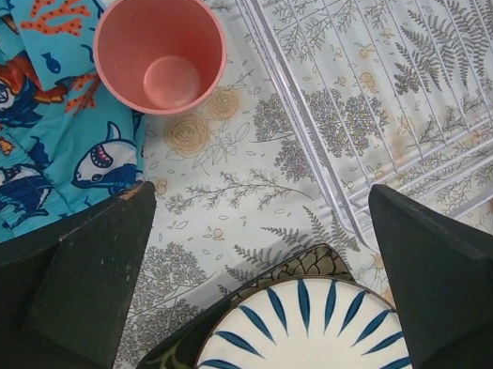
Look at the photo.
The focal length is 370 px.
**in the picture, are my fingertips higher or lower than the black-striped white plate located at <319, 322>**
higher

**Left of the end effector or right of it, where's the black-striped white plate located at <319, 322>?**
right

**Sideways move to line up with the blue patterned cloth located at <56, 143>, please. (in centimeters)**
left: 15.3 cm

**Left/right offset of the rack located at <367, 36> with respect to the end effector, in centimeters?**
right: 10.1 cm

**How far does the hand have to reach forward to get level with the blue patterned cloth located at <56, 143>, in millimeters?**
about 92 mm

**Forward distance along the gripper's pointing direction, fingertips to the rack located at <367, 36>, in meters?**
about 0.233 m

